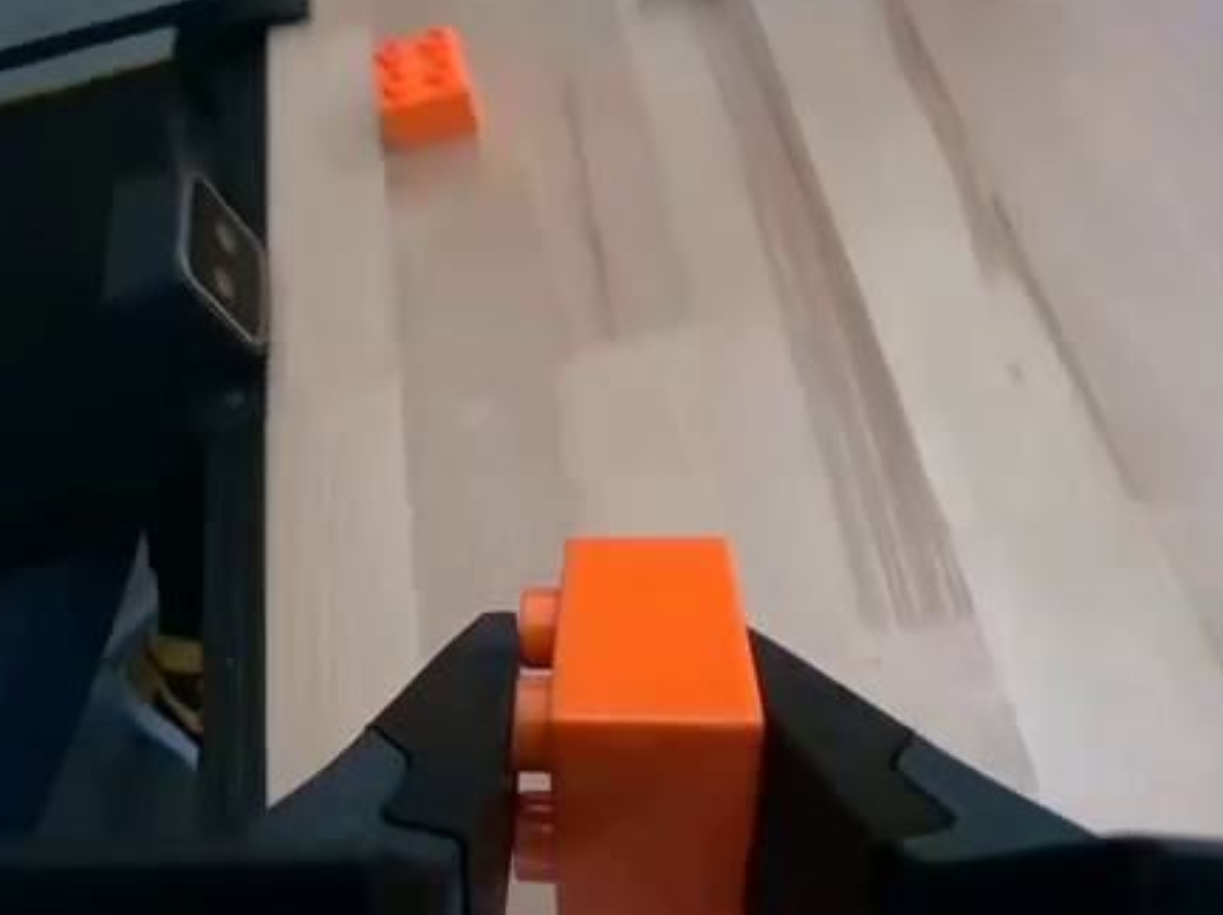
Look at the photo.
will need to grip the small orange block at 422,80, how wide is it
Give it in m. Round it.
0.03 metres.
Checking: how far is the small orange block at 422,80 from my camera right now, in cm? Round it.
31 centimetres.
